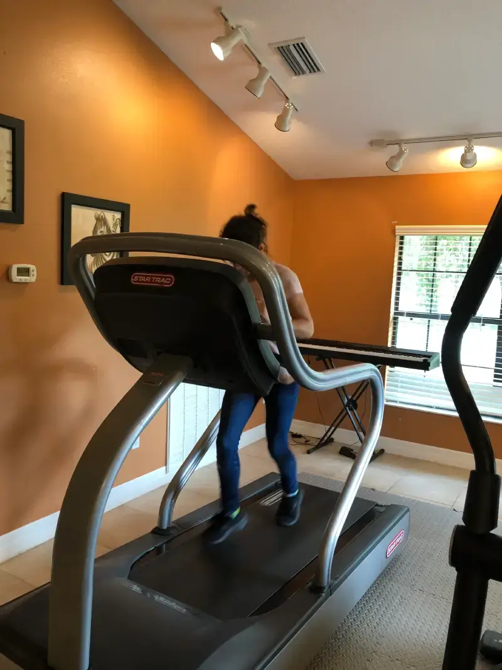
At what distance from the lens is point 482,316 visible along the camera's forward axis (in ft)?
12.8

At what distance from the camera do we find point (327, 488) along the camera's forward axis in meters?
3.41

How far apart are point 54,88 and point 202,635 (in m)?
2.41

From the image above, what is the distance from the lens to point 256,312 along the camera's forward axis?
4.45 feet

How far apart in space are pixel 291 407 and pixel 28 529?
1.42 m

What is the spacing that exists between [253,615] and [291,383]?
99 centimetres

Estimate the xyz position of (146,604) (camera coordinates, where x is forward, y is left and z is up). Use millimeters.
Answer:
(1724, 350, -901)

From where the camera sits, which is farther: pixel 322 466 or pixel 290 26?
pixel 322 466

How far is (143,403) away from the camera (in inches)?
54.7

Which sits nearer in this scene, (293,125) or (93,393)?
(93,393)

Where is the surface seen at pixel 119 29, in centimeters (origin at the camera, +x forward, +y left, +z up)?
(274, 70, 163)

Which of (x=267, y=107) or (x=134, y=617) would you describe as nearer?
(x=134, y=617)

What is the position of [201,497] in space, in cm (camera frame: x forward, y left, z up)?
(320, 31, -101)

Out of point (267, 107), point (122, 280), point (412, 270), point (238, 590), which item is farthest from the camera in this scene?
point (412, 270)

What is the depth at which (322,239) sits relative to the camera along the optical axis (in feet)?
14.7

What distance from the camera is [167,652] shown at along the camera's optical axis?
1487 mm

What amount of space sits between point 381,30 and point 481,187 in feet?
5.67

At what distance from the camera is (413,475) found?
3.78 meters

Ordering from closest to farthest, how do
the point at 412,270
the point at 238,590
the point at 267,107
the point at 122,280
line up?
the point at 122,280
the point at 238,590
the point at 267,107
the point at 412,270

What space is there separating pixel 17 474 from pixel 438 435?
3072mm

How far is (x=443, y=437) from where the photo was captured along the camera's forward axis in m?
4.06

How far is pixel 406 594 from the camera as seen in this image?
2.30 metres

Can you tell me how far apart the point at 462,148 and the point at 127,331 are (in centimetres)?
299
